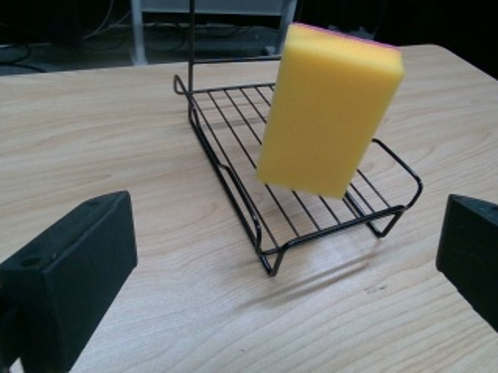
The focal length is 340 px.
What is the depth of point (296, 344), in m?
0.217
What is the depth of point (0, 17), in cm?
142.4
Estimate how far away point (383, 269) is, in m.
0.267
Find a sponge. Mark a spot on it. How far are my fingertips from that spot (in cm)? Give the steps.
Where the fingertips would meet: at (281, 209), depth ≈ 11.4 cm
Sponge: at (340, 75), depth ≈ 19.0 cm
Ahead = object depth - fingertip depth = 19.0 - 11.4 = 7.6 cm
Right of the fingertips ≈ 4.0 cm
Down from the fingertips ≈ -7.0 cm
Distance = sqrt(ahead^2 + right^2 + down^2) = sqrt(7.6^2 + 4.0^2 + (-7.0)^2) = 11.1 cm
